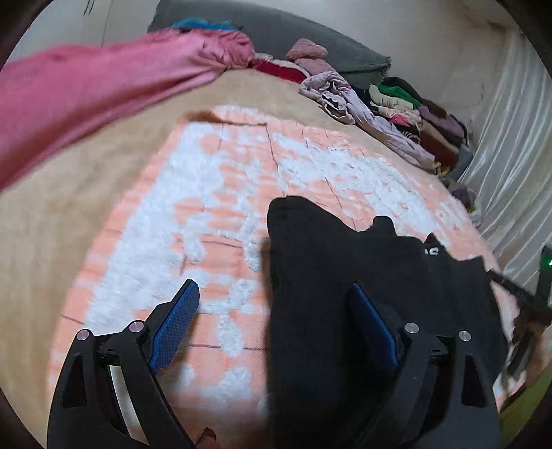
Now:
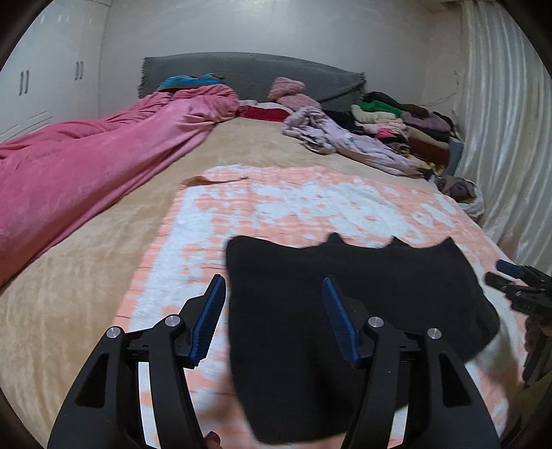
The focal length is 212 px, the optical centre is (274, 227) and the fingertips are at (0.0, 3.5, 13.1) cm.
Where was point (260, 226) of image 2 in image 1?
[287, 187]
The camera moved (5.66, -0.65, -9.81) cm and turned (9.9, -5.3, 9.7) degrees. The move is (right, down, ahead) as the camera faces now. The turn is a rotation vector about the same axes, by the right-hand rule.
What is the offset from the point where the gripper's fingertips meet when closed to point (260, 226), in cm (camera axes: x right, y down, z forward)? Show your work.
Same point in image 1: (287, 187)
Lens distortion: small
With the camera's turn undone = (287, 187) rotated by (-9.9, 5.3, -9.7) degrees = (303, 221)
Parallax in x = 303 - 260 = 43 px
Pixels from centre = 303 - 274 = 29 px
Depth = (focal length * move right - pixels from centre * move ahead) / parallax = (212 * 5.66 - 29 * (-9.81)) / 43 = (1199.92 - (-284.49)) / 43 = 1484.41 / 43 = 34.5 cm
Right of the camera = (x - centre x) * depth / focal length = (260 - 274) * 34.5 / 212 = -2.3 cm
Down from the camera = (y - centre y) * depth / focal length = (226 - 227) * 34.5 / 212 = -0.2 cm
Offset = (right, down, depth) - fingertips = (-2.3, -0.2, 34.5) - (0.0, 3.5, 13.1) = (-2.3, -3.7, 21.4) cm
Between the fingers? no
